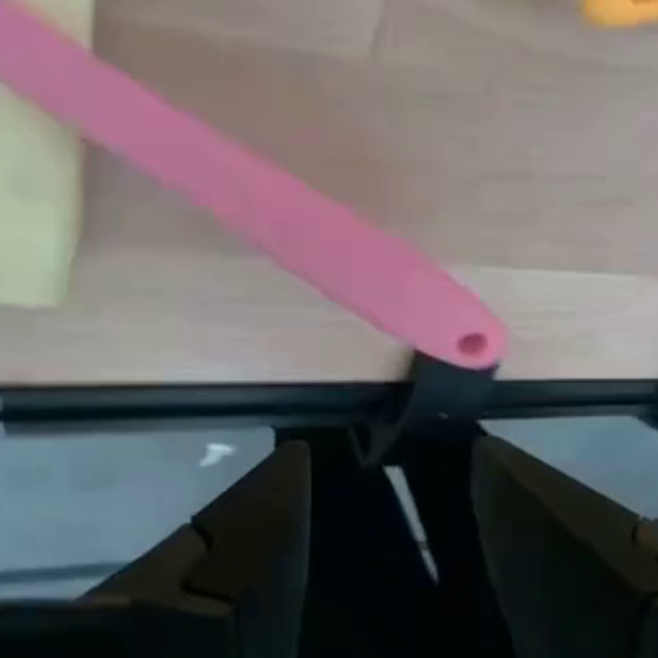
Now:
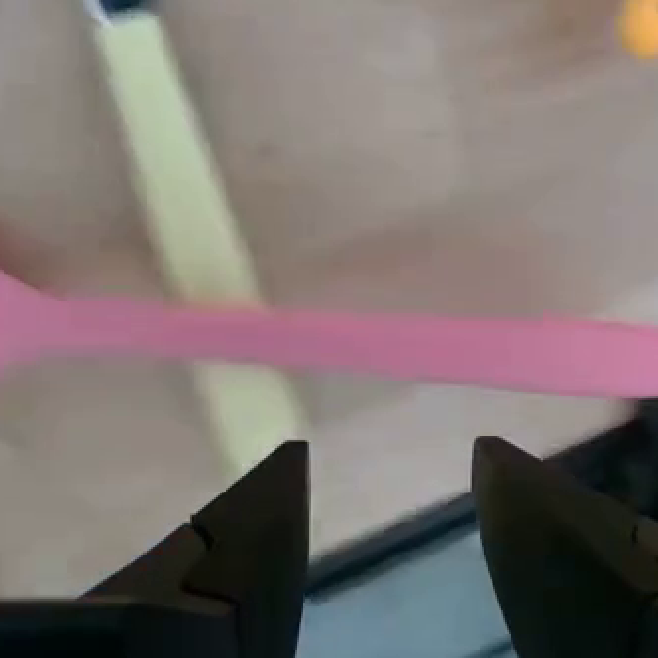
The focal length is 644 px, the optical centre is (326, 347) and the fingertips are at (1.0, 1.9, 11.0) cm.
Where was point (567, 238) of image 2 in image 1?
[427, 174]
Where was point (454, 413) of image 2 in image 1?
[244, 296]
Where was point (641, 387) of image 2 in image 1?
[433, 344]
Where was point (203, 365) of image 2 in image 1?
out of view
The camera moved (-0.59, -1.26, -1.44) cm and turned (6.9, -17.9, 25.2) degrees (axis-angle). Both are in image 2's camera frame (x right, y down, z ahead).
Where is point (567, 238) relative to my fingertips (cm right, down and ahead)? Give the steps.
Same point in image 1: (427, 174)
Lens distortion: small
With the camera's turn undone = (427, 174) rotated by (-6.9, 17.9, -25.2) degrees = (563, 169)
Shift in y = 169 - 238 = -69 px
Pixels from centre = 169 - 347 = -178 px
Depth = (focal length * move down - pixels from centre * move ahead) / shift = (644 * (-1.26) - (-178) * (-1.44)) / (-69) = (-811.44 - 256.32) / (-69) = -1067.76 / (-69) = 15.5 cm
Right of the camera = (x - centre x) * depth / focal length = (567 - 326) * 15.5 / 644 = 5.8 cm
Down from the camera = (y - centre y) * depth / focal length = (238 - 347) * 15.5 / 644 = -2.6 cm
Offset = (right, down, depth) - fingertips = (5.8, -2.6, 15.5) - (1.0, 1.9, 11.0) = (4.8, -4.5, 4.5) cm
Between the fingers? no
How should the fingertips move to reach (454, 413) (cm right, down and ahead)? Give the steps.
Same point in image 1: (244, 296)
Lens distortion: small
With the camera's turn undone = (244, 296) rotated by (-6.9, 17.9, -25.2) degrees = (444, 368)
Shift in y = 368 - 413 = -45 px
Pixels from centre = 368 - 347 = 21 px
Depth = (focal length * move down - pixels from centre * move ahead) / shift = (644 * (-1.26) - 21 * (-1.44)) / (-45) = (-811.44 - (-30.24)) / (-45) = -781.2 / (-45) = 17.4 cm
Right of the camera = (x - centre x) * depth / focal length = (454 - 326) * 17.4 / 644 = 3.5 cm
Down from the camera = (y - centre y) * depth / focal length = (413 - 347) * 17.4 / 644 = 1.8 cm
Offset = (right, down, depth) - fingertips = (3.5, 1.8, 17.4) - (1.0, 1.9, 11.0) = (2.5, -0.1, 6.4) cm
Between the fingers? no
